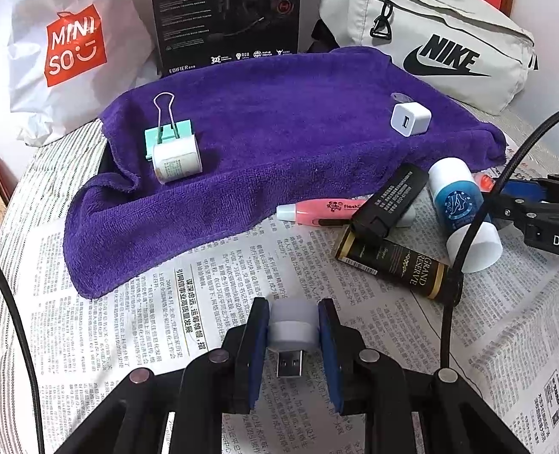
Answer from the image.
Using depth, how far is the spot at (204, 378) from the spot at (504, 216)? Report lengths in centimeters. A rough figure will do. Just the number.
20
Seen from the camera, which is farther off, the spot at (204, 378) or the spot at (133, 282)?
spot at (133, 282)
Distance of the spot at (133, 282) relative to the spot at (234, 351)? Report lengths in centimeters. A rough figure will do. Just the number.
9
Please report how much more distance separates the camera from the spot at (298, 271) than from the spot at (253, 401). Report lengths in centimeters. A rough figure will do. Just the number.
8
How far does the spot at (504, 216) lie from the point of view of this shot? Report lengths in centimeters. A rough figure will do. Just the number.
13
